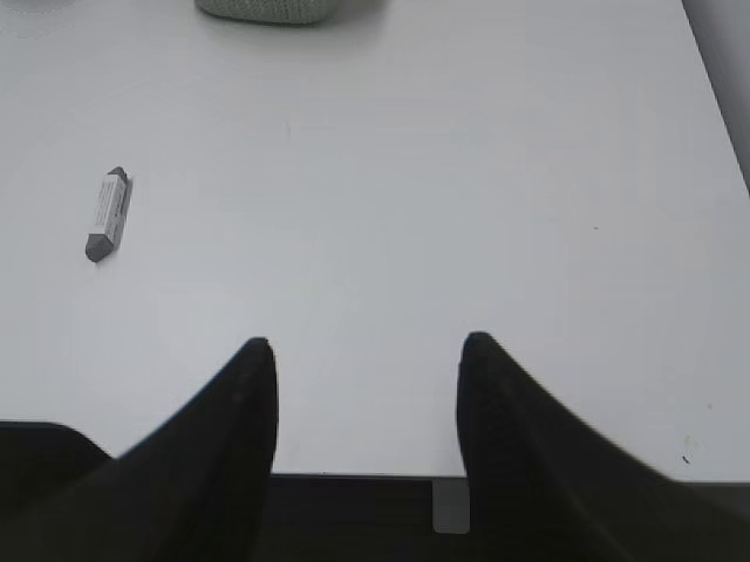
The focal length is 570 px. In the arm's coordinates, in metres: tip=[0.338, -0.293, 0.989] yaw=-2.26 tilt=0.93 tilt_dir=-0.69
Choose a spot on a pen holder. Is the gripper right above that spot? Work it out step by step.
Pen holder: at (295, 16)
Spot straight below the gripper: (367, 500)
Gap right in the image ~ -0.052 m
Gap up in the image ~ 0.347 m
Image right, in the arm's axes = (cos(yaw), sin(yaw)) = (cos(-2.26), sin(-2.26)) = (-0.636, -0.772)
Image up, in the arm's axes = (-sin(yaw), cos(yaw)) = (0.772, -0.636)
Move = gap right * image right + gap up * image up = -0.052 * (-0.636, -0.772) + 0.347 * (0.772, -0.636) = (0.301, -0.181) m
Target = tip + move = (0.338, -0.293) + (0.301, -0.181) = (0.639, -0.474) m
Length of the move = sqrt(0.301**2 + (-0.181)**2) = 0.351 m
Lined up (within 0.02 m)? 0.351 >= 0.02, so no
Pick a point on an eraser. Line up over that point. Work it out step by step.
Eraser: at (106, 228)
Spot straight below the gripper: (367, 500)
Gap right in the image ~ -0.158 m
Gap up in the image ~ 0.155 m
Image right, in the arm's axes = (cos(yaw), sin(yaw)) = (cos(-2.26), sin(-2.26)) = (-0.636, -0.772)
Image up, in the arm's axes = (-sin(yaw), cos(yaw)) = (0.772, -0.636)
Move = gap right * image right + gap up * image up = -0.158 * (-0.636, -0.772) + 0.155 * (0.772, -0.636) = (0.220, 0.023) m
Target = tip + move = (0.338, -0.293) + (0.220, 0.023) = (0.558, -0.270) m
Length of the move = sqrt(0.220**2 + 0.023**2) = 0.221 m
Lined up before moving (within 0.02 m)? 0.221 >= 0.02, so no
